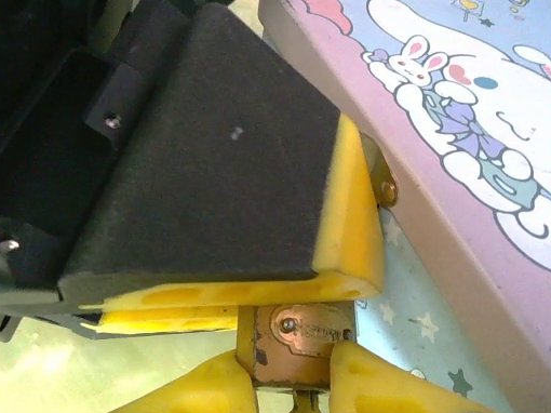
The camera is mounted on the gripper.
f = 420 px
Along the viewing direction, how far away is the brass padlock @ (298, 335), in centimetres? 8.4cm
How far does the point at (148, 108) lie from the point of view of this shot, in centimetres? 7.0cm
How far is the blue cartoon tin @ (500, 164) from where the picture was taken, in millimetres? 108mm
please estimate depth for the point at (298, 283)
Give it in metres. 0.070m
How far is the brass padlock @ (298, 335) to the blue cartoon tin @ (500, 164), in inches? 2.8in
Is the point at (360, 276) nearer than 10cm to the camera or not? yes
